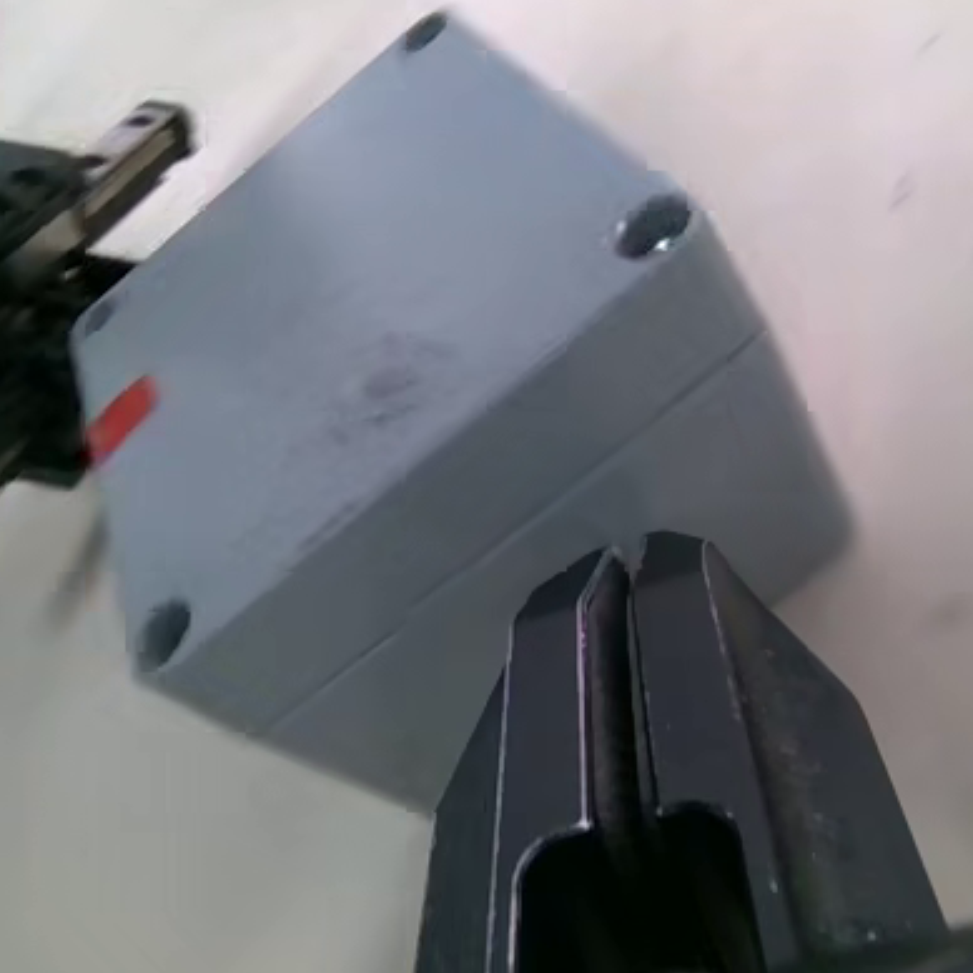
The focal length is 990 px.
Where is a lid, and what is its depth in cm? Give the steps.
Pixel: (369, 304)
Edge pixels: (120, 572), (618, 151)
Size in pixels = √((618 − 120)² + (572 − 151)²) = 652 px
Physical size ≈ 6.6 cm
Distance = focal length × physical size ÷ size in pixels = 990 × 6.6 ÷ 652 = 10.0 cm
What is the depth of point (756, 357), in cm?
9.4
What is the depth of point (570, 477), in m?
0.093
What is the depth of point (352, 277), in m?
0.109
